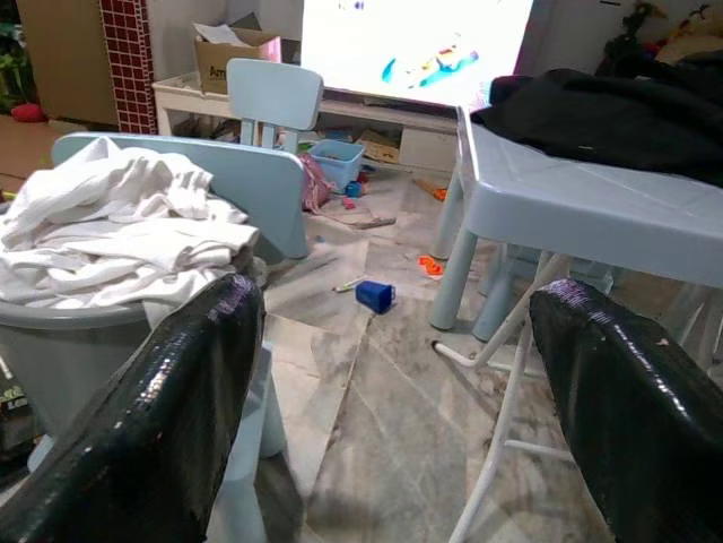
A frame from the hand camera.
Q: Quick one: depth of pixel (660, 394)? Tell me briefly.
A: Estimated at 2.5 inches.
Q: Please compare pixel (426, 344) and pixel (42, 273) and say which is nearer to the camera. Answer in a sentence.
A: It looks like pixel (42, 273) is nearer.
Q: whether pixel (604, 370) is farther from the viewer than pixel (384, 355)
A: no
Q: So is pixel (49, 236) further from the camera than 40 inches, would you say?
A: no
